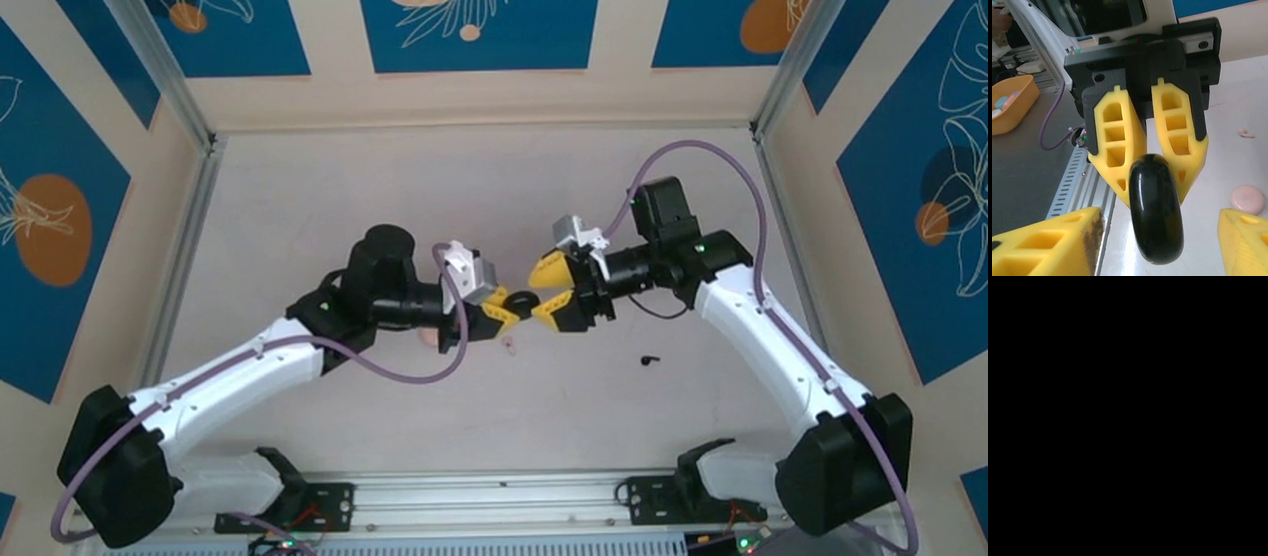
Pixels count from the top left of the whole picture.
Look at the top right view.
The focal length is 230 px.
Side offset from my fingertips to the small pink disc at <1248, 198> in mm? A rough figure will do.
right 134 millimetres
What's the forward offset of the small pink disc at <1248, 198> from the fingertips along the tool axis in mm? A rough figure will do.
195 millimetres
